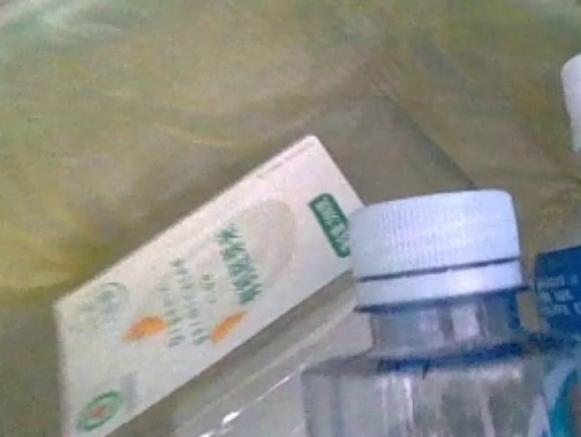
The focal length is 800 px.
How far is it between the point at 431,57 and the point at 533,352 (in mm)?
97

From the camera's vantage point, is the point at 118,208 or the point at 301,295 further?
the point at 118,208

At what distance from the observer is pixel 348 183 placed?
0.656ft

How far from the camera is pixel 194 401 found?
0.192m

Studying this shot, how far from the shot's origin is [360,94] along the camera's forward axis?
21.9 centimetres

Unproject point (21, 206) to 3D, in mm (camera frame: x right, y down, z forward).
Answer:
(-59, -3, 187)

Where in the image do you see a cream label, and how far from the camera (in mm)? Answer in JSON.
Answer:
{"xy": [191, 299], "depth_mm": 206}

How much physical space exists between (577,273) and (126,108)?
0.349 ft

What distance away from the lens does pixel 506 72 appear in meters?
0.200

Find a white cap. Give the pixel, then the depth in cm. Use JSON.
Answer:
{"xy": [439, 248], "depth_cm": 14.2}

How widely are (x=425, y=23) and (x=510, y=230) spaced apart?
69 millimetres

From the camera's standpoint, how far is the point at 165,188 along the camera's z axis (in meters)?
0.222

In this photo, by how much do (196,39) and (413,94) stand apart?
6.5cm

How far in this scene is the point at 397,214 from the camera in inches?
5.71

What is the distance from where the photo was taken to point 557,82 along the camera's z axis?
19.6 centimetres

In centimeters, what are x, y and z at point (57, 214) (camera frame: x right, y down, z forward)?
(-5.4, -0.1, 19.9)

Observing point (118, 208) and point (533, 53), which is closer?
point (533, 53)

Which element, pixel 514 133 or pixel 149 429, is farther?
pixel 514 133

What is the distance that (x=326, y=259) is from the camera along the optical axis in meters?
0.188
